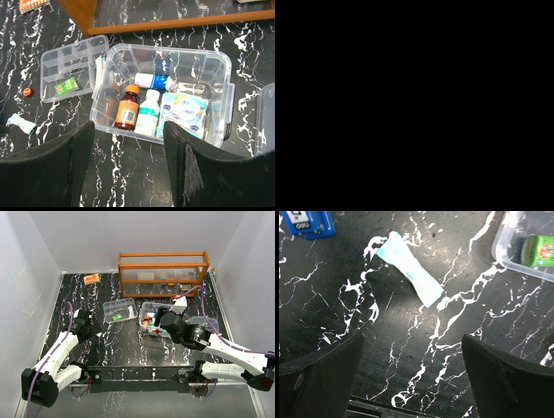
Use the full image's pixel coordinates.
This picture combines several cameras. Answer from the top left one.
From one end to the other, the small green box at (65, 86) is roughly 5.9 cm.
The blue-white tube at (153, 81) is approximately 3.3 cm in width.
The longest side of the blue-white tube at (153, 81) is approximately 9.7 cm.
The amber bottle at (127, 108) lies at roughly 36.3 cm from the camera.
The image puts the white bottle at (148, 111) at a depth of 35.0 cm.
